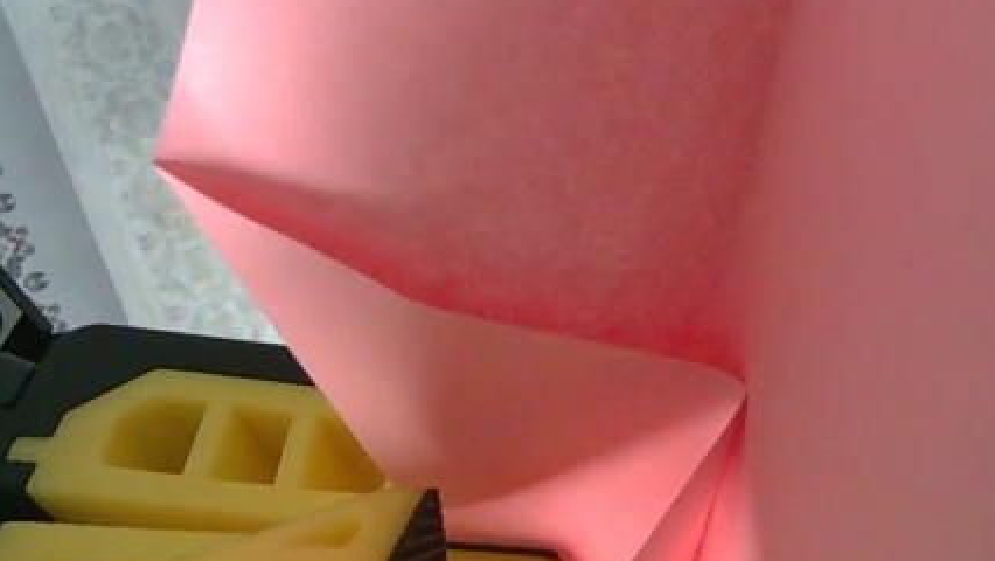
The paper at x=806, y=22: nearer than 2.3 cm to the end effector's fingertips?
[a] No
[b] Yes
[a] No

